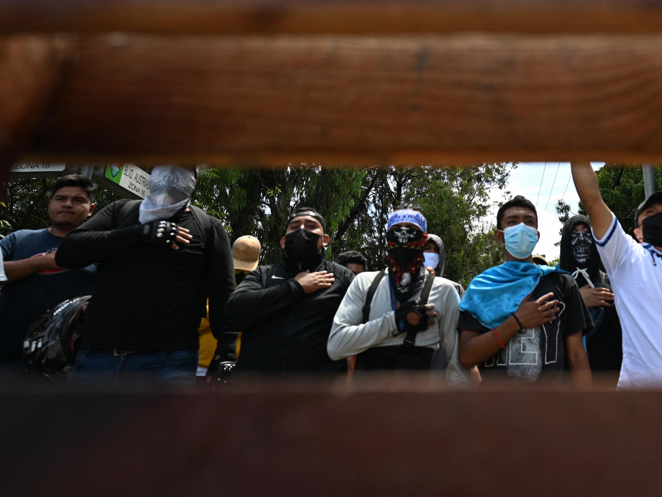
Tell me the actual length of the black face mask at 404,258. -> About 0.32 m
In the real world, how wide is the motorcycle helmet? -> About 0.20 m
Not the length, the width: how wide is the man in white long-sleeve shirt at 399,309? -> About 0.50 m
